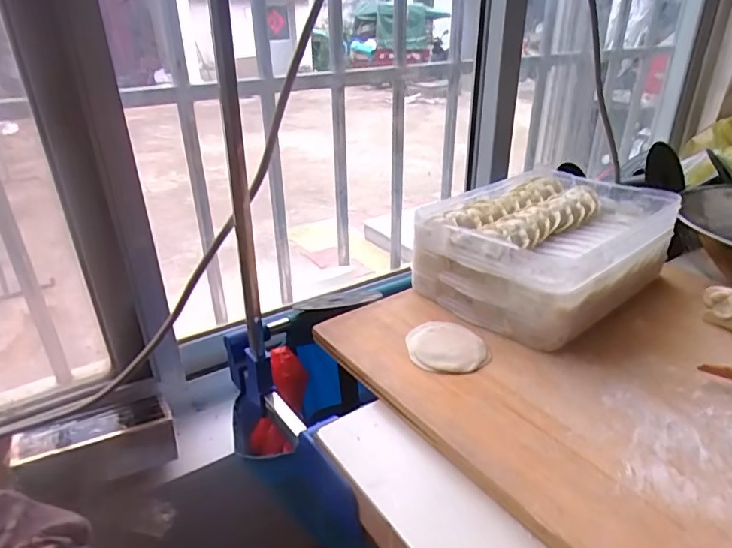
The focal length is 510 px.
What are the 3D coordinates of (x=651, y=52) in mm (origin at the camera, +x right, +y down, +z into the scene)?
(613, -477, 1087)

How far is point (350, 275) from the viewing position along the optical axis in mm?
876

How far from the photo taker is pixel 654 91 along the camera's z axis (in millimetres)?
1131

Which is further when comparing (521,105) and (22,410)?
(521,105)

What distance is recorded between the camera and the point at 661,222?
21.79 inches

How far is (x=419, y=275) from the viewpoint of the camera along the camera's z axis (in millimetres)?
585

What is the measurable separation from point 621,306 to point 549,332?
0.134 m

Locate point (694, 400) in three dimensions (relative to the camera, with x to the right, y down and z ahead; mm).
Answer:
(275, 106, 424)

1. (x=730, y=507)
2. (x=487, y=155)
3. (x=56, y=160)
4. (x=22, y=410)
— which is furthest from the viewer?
(x=487, y=155)

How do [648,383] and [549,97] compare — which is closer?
[648,383]

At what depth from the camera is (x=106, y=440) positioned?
0.551 metres

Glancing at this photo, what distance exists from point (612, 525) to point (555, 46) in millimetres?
904

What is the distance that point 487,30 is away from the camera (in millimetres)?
724

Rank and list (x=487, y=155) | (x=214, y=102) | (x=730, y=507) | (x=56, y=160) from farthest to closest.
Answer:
(x=487, y=155) → (x=214, y=102) → (x=56, y=160) → (x=730, y=507)

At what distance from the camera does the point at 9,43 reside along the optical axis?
1.502 ft

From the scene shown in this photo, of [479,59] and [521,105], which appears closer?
[479,59]

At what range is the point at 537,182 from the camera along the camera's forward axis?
68.0 centimetres

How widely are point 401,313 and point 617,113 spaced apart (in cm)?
92.5

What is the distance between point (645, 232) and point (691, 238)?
7.25 inches

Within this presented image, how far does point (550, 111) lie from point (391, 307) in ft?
2.411

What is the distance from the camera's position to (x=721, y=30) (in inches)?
37.52

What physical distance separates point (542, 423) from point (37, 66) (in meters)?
0.545

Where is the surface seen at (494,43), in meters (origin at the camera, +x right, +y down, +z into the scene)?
(0.191, -0.343, 0.751)
